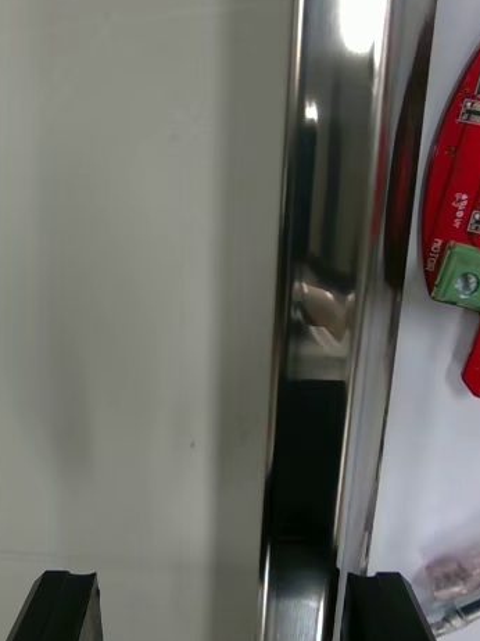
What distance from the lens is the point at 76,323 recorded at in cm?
11.2

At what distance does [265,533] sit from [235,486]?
0.113ft

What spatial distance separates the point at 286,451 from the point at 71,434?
0.06 meters

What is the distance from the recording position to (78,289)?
11.0cm

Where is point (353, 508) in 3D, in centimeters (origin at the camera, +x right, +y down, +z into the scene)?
(1.8, 3.1, 9.0)

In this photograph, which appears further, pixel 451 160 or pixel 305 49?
pixel 451 160

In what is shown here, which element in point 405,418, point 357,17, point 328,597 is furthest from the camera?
point 405,418

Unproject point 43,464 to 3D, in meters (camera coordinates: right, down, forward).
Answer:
(-0.044, 0.032, 0.122)

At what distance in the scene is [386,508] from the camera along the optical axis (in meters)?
0.12

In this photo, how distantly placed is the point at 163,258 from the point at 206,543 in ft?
0.22

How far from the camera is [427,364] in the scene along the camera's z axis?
109mm

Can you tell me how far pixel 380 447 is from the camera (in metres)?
0.11

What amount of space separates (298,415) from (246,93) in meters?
0.06

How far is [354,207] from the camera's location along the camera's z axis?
0.07 m

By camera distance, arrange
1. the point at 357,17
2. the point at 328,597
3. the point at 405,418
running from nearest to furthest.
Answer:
the point at 357,17
the point at 328,597
the point at 405,418

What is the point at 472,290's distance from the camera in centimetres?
8.8

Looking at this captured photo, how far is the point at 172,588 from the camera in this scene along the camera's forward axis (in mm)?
129

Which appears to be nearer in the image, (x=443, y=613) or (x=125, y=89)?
(x=125, y=89)

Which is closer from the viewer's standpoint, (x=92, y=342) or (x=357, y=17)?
(x=357, y=17)

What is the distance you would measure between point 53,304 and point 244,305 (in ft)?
0.13

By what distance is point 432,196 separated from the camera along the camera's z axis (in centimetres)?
9.8

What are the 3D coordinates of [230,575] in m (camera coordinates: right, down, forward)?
(-0.002, 0.059, 0.127)
